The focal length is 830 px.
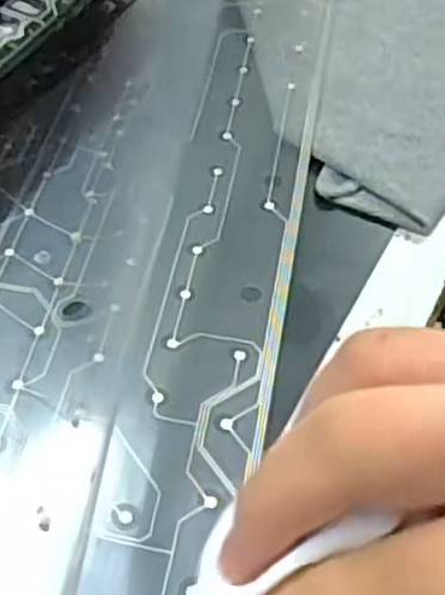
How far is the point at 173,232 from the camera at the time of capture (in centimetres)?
26.7

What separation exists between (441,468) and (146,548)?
7.5 cm

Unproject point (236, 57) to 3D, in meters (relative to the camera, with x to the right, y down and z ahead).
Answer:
(0.005, -0.093, 0.324)

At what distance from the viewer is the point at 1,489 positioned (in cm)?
20.4

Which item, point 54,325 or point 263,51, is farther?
point 263,51

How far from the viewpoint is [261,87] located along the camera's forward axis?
31.3cm

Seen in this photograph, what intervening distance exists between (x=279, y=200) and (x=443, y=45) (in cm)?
11.8

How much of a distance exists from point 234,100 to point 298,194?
53mm

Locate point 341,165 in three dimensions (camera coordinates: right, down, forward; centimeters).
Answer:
(4.0, -4.5, 28.7)

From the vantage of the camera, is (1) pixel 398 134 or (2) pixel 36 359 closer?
(2) pixel 36 359

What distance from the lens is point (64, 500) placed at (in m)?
0.203

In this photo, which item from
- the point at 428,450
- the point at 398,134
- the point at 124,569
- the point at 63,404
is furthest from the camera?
the point at 398,134

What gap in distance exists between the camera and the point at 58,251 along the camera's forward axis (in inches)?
10.07

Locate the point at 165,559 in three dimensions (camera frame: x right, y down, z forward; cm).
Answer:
(-1.3, 6.1, 19.5)

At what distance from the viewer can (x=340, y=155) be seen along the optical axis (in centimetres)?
29.0

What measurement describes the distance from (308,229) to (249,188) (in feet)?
0.082

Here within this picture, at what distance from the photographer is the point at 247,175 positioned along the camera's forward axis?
0.284 m

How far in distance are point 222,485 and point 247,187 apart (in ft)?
0.363

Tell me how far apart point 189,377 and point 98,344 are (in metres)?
0.028

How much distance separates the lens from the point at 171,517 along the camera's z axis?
203mm

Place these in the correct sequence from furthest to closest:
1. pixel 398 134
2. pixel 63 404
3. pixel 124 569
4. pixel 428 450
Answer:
pixel 398 134
pixel 63 404
pixel 124 569
pixel 428 450

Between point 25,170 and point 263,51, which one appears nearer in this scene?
point 25,170

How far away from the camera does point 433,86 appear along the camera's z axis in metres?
0.320
